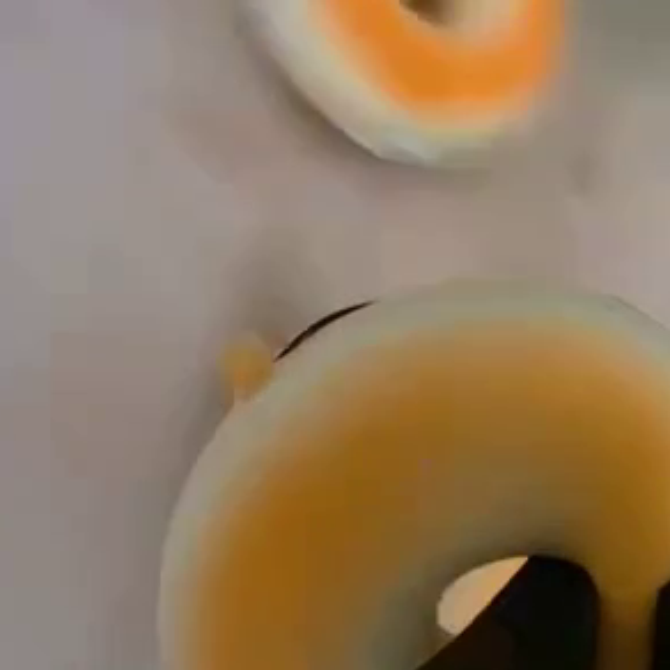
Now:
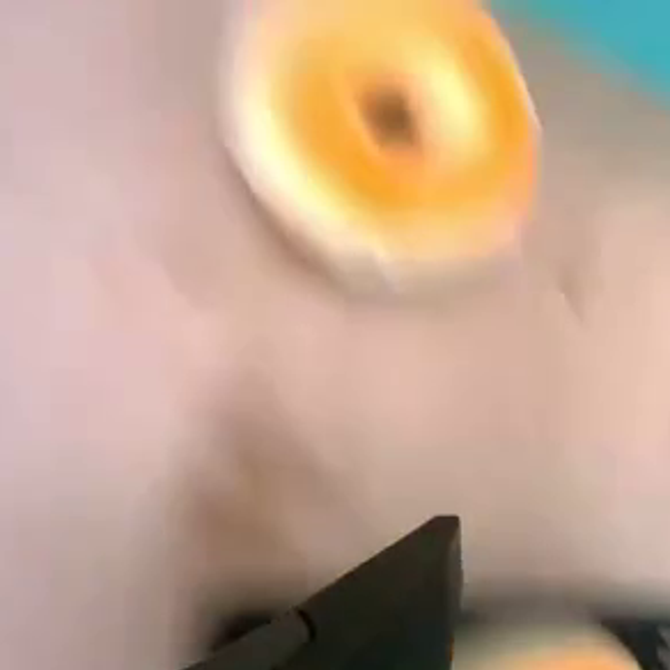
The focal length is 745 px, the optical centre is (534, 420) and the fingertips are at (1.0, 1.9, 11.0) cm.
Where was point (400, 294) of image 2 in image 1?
[422, 165]
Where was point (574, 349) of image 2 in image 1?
[581, 226]
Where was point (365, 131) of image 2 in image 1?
[400, 9]
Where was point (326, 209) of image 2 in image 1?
[358, 81]
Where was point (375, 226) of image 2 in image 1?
[404, 98]
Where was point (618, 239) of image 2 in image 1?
[631, 126]
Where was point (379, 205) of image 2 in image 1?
[410, 72]
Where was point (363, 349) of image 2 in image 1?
[386, 215]
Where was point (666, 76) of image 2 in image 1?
out of view
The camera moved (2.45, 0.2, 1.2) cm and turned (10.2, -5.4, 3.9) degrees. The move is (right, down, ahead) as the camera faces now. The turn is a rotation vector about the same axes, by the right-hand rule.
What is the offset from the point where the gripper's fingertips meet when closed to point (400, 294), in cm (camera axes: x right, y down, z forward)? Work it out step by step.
In image 1: (422, 165)
Lens distortion: small
Without the rotation = (422, 165) rotated by (-10.2, 5.4, -3.9) degrees = (485, 313)
Disparity in x = 485 - 400 = 85 px
Pixels from centre = 485 - 534 = -49 px
Depth = (focal length * move right - pixels from centre * move ahead) / disparity = (745 * 2.45 - (-49) * 1.2) / 85 = (1825.25 - (-58.8)) / 85 = 1884.05 / 85 = 22.2 cm
Right of the camera = (x - centre x) * depth / focal length = (400 - 534) * 22.2 / 745 = -4.0 cm
Down from the camera = (y - centre y) * depth / focal length = (294 - 420) * 22.2 / 745 = -3.8 cm
From the fingertips = (right, down, depth) - fingertips = (-4.0, -3.8, 22.2) - (1.0, 1.9, 11.0) = (-5.0, -5.7, 11.2) cm
Between the fingers? no
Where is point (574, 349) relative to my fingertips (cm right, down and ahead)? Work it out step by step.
In image 1: (581, 226)
Lens distortion: small
Without the rotation = (581, 226) rotated by (-10.2, 5.4, -3.9) degrees = (641, 357)
Disparity in x = 641 - 574 = 67 px
Pixels from centre = 641 - 534 = 107 px
Depth = (focal length * move right - pixels from centre * move ahead) / disparity = (745 * 2.45 - 107 * 1.2) / 67 = (1825.25 - 128.4) / 67 = 1696.85 / 67 = 25.3 cm
Right of the camera = (x - centre x) * depth / focal length = (574 - 534) * 25.3 / 745 = 1.4 cm
Down from the camera = (y - centre y) * depth / focal length = (349 - 420) * 25.3 / 745 = -2.4 cm
From the fingertips = (right, down, depth) - fingertips = (1.4, -2.4, 25.3) - (1.0, 1.9, 11.0) = (0.4, -4.3, 14.3) cm
Between the fingers? no
